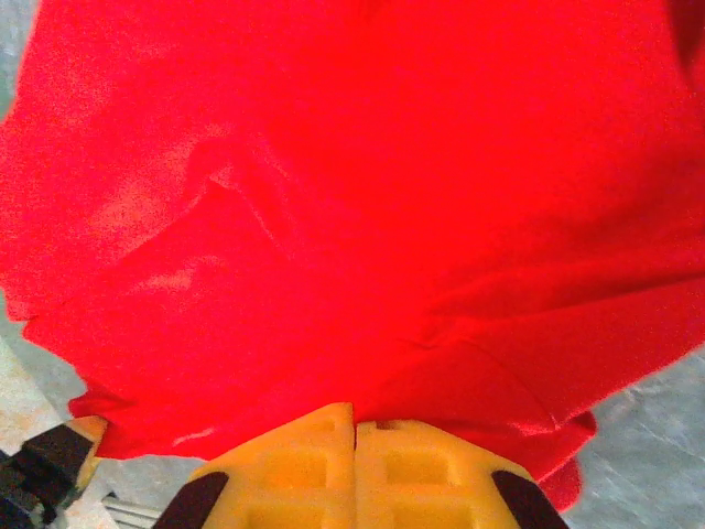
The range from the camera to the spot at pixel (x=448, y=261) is 19 cm.
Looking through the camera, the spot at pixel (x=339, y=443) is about 7 cm away.
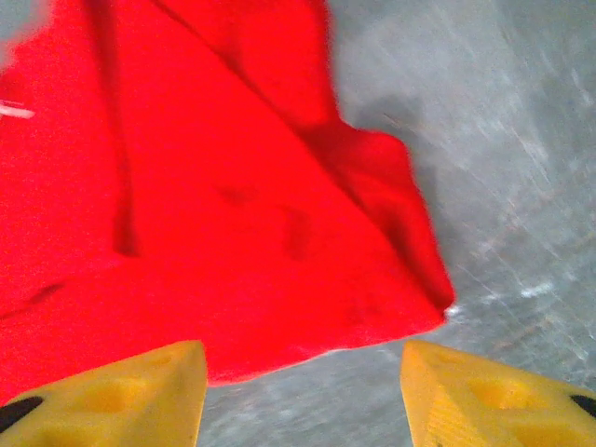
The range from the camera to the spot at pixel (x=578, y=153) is 16 cm.
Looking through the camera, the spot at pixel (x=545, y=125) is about 16 cm away.
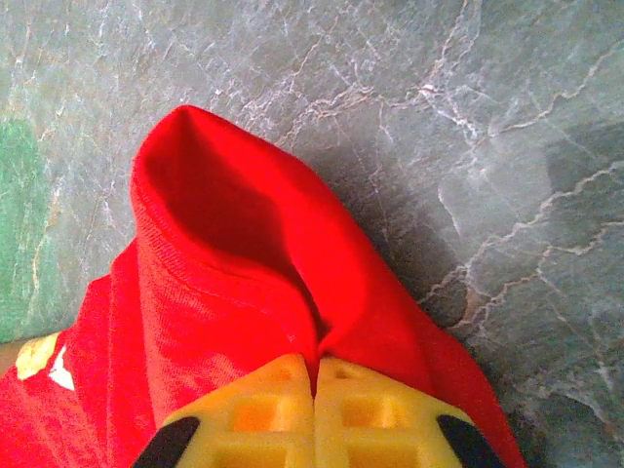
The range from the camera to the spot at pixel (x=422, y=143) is 9 cm.
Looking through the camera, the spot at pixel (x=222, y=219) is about 10 cm away.
